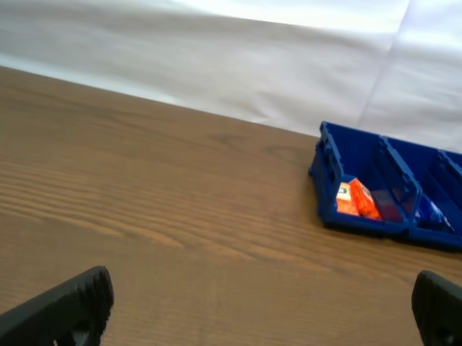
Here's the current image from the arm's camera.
[request] gripper to the blue three-compartment tray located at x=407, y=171: go left or go right?
(a) left (b) right
[reply] (b) right
[request] How far should I advance the hand so its fingertips are level with the blue three-compartment tray?
(a) 675 mm (b) 293 mm (c) 445 mm
[reply] (b) 293 mm
